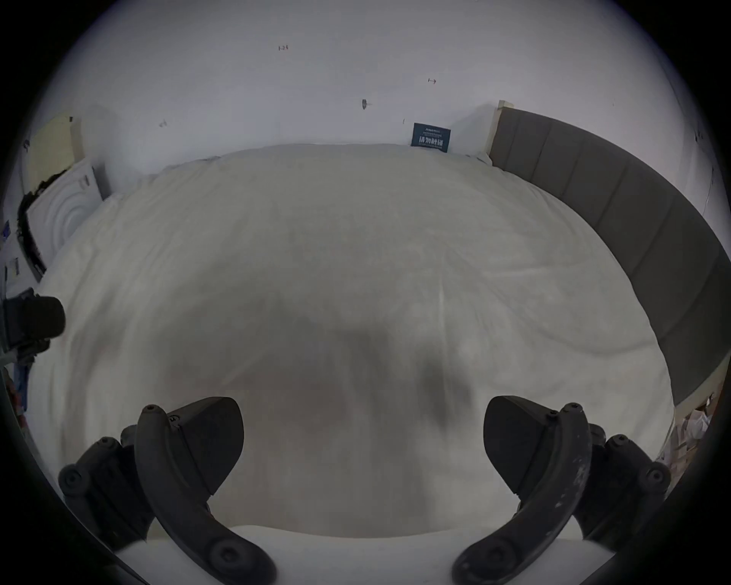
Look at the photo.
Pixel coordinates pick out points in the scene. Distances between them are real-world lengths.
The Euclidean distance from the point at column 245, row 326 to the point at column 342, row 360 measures 4 inches.
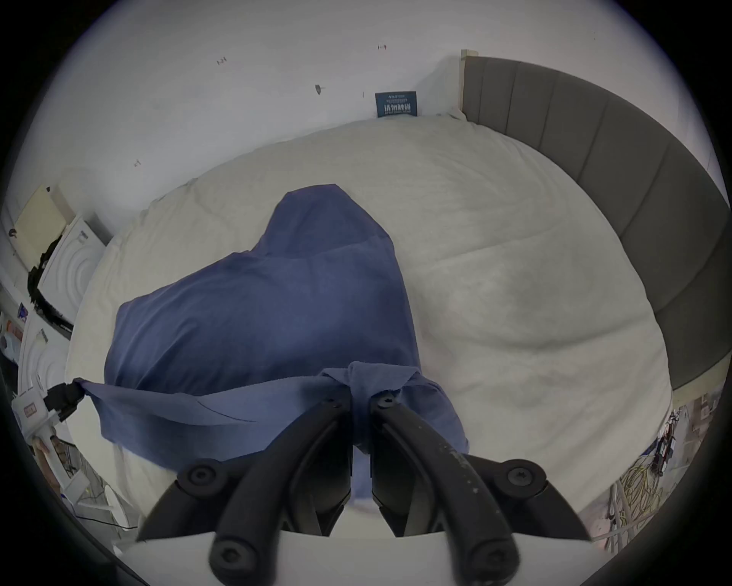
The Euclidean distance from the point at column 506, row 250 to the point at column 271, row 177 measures 21 inches.
